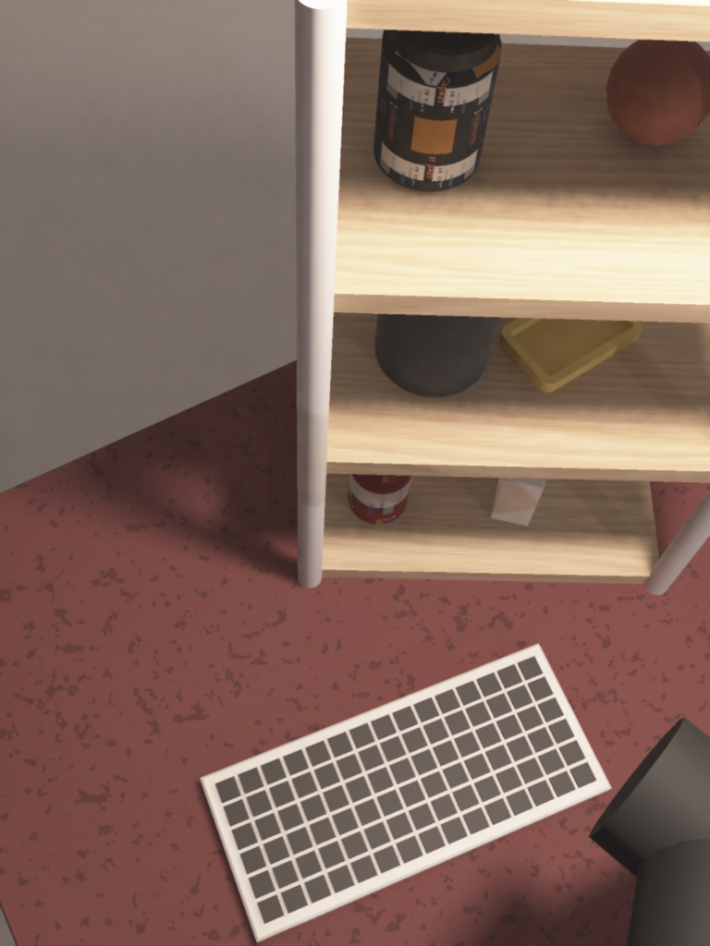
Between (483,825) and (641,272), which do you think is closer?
(641,272)

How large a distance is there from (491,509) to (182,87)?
1.539 m

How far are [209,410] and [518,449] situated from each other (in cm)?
36.0

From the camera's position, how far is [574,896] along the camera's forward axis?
0.877 metres

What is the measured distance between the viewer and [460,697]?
0.928 m

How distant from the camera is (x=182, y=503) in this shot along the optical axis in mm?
1016

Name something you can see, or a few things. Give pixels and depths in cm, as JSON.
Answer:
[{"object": "keyboard", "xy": [399, 790], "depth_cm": 89.3}, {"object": "jar", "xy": [434, 105], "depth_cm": 59.1}]

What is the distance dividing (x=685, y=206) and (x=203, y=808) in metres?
0.575

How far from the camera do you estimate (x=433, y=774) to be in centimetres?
89.8

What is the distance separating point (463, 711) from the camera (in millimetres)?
926

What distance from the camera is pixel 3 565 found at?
3.221 ft

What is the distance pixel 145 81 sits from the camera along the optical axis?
2.243 m

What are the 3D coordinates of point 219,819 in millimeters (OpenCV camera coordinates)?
(-105, 269, 878)

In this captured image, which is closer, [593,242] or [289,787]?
[593,242]

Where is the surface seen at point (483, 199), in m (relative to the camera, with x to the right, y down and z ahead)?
(0.074, -0.159, 0.657)

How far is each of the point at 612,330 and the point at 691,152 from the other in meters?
0.195

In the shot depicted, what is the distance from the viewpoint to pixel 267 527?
1009mm

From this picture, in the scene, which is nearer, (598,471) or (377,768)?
(598,471)
